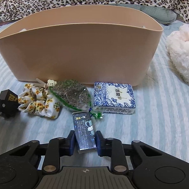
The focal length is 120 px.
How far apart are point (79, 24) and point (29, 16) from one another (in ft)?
0.802

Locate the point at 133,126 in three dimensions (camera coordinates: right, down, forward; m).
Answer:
(0.060, 0.047, 0.169)

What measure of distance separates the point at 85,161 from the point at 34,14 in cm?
37.1

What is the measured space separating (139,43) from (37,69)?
0.163 m

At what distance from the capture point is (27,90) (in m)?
0.173

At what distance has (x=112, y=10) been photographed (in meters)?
0.255

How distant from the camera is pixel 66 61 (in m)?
0.168

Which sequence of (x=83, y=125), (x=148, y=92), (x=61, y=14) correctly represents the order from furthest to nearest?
1. (x=61, y=14)
2. (x=148, y=92)
3. (x=83, y=125)

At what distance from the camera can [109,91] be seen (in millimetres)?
181

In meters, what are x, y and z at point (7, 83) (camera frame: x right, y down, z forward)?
(-0.198, -0.030, 0.220)

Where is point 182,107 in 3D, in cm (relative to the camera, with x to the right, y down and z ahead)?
(17.8, 2.1, 19.0)

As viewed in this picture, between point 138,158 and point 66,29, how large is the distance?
14.7cm

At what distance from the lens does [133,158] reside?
78 mm

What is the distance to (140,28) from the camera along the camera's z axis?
11.7 centimetres

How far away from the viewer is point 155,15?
1.767 feet

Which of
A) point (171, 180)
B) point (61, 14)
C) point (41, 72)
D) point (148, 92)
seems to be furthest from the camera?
point (61, 14)

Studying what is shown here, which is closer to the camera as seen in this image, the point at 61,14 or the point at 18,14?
the point at 61,14

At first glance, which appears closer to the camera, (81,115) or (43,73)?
(81,115)

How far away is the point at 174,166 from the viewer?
49mm

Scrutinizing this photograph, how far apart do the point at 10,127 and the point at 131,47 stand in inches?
8.67

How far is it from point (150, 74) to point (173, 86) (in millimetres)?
62

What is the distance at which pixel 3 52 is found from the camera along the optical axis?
15.6cm

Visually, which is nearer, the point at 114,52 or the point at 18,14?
the point at 114,52
